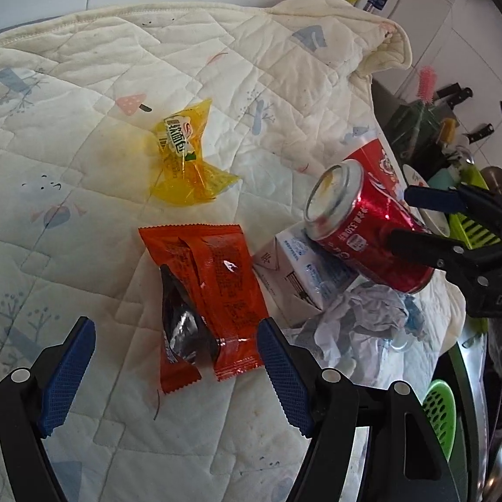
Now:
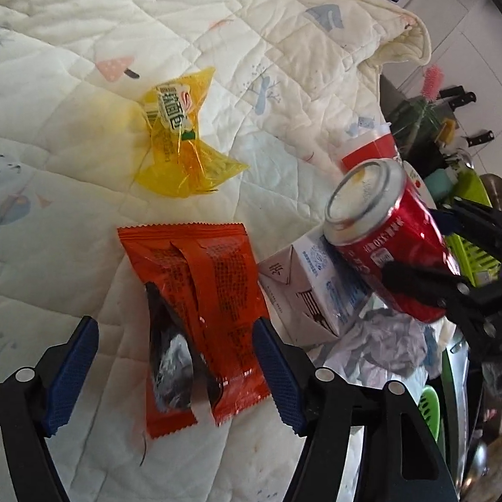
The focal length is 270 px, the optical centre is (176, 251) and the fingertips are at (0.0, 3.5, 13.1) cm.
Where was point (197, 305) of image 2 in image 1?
[200, 285]
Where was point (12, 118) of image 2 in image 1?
[51, 146]
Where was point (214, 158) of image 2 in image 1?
[215, 174]
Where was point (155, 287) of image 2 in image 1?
[168, 272]
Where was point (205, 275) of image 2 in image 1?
[207, 262]
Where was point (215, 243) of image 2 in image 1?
[215, 239]
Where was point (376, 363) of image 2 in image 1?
[362, 332]
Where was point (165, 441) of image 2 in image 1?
[175, 397]
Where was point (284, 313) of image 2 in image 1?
[277, 296]
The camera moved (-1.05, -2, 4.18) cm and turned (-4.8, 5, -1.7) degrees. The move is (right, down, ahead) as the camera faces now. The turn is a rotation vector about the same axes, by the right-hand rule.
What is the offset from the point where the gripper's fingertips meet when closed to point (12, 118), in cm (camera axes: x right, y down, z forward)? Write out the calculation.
Match in image 1: (51, 146)
Lens distortion: too large to triangulate
Estimated depth ≈ 14.2 cm
Right of the camera ≈ -11.1 cm
Down from the camera ≈ -9.0 cm
From the fingertips = (right, down, depth) - fingertips = (-11.1, -9.0, 14.2) - (0.0, 3.5, 13.1) = (-11.1, -12.5, 1.1) cm
Between the fingers? no
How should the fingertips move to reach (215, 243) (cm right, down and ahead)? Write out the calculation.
Match in image 1: (215, 239)
Lens distortion: small
Corrected for the turn = (215, 239) rotated by (4.8, -5, 1.7) degrees = (192, 217)
Shift in y = 217 - 243 = -26 px
Pixels from centre = 217 - 251 = -34 px
Depth = (focal length × move down - pixels from centre × move ahead) / shift = (270 × (-2) - (-34) × 4.18) / (-26) = (-540 - (-142.12)) / (-26) = -397.88 / (-26) = 15.3 cm
Right of the camera = (x - centre x) × depth / focal length = (215 - 176) × 15.3 / 270 = 2.2 cm
Down from the camera = (y - centre y) × depth / focal length = (243 - 251) × 15.3 / 270 = -0.5 cm
From the fingertips = (right, down, depth) - fingertips = (2.2, -0.5, 15.3) - (0.0, 3.5, 13.1) = (2.2, -4.0, 2.2) cm
Between the fingers? no
